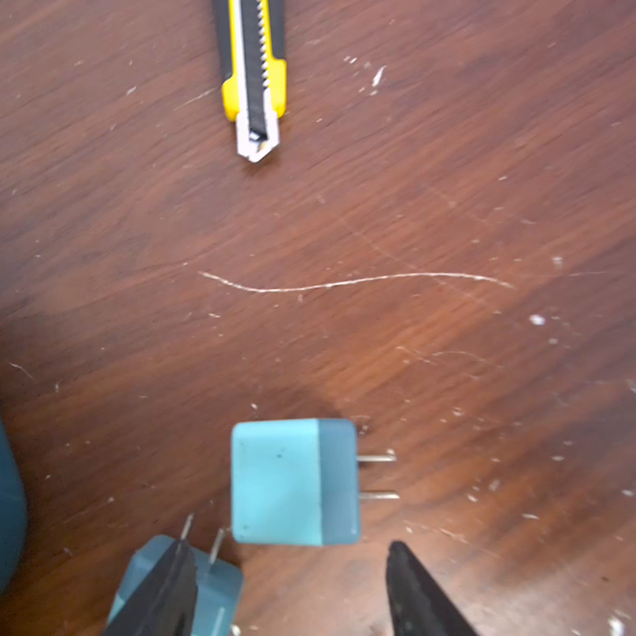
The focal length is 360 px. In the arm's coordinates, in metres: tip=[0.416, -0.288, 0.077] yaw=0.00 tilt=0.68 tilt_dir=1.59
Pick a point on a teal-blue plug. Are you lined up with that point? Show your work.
Teal-blue plug: at (296, 495)
Where the gripper would land if lowered vertically: (286, 520)
Gap right in the image: about 0.003 m
Gap up in the image: about 0.008 m
Image right, in the arm's axes = (cos(yaw), sin(yaw)) = (cos(0.00), sin(0.00)) = (1.000, 0.000)
Image up, in the arm's axes = (-sin(yaw), cos(yaw)) = (0.000, 1.000)
Move = gap right * image right + gap up * image up = 0.003 * (1.000, 0.000) + 0.008 * (0.000, 1.000) = (0.003, 0.008) m
Target = tip + move = (0.416, -0.288) + (0.003, 0.008) = (0.419, -0.280) m
Distance to move = sqrt(0.003^2 + 0.008^2) = 0.009 m
Lined up (within 0.02 m)? 0.009 < 0.02, so yes
